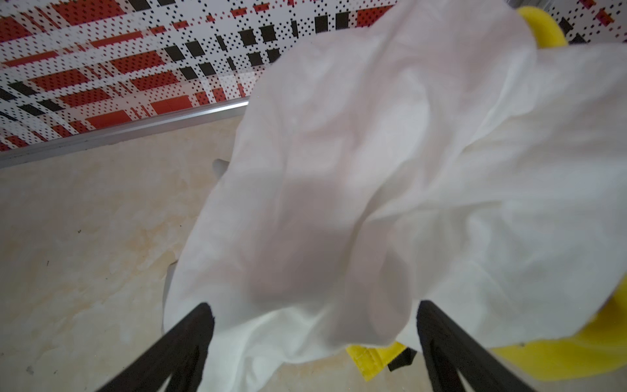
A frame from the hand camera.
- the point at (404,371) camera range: 22.1 centimeters.
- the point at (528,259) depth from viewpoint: 11.5 centimeters.
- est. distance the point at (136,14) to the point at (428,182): 37.9 centimeters.
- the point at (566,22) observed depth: 28.3 centimeters.
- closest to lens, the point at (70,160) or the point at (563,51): The point at (563,51).
